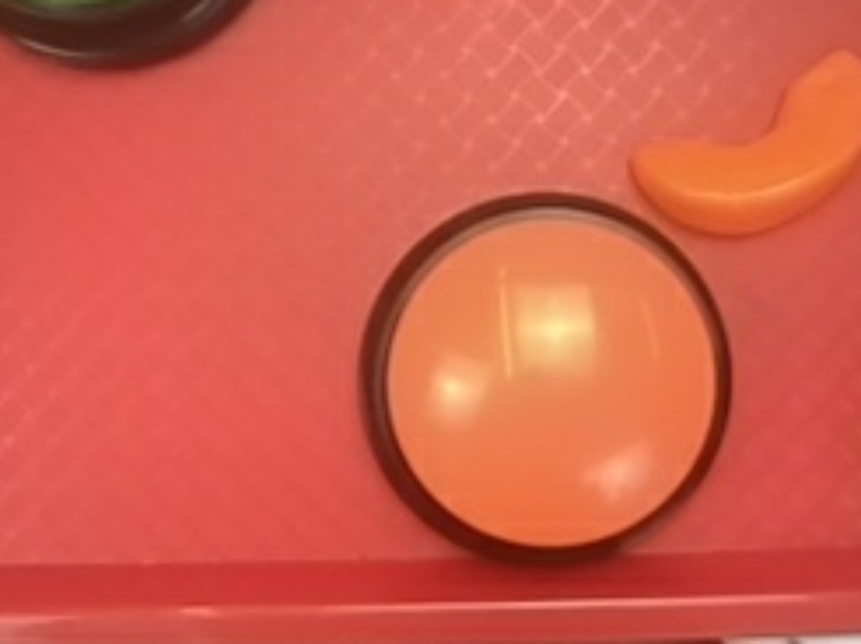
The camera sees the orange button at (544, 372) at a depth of 24.2 centimeters.
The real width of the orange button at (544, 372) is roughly 7.9 centimeters.
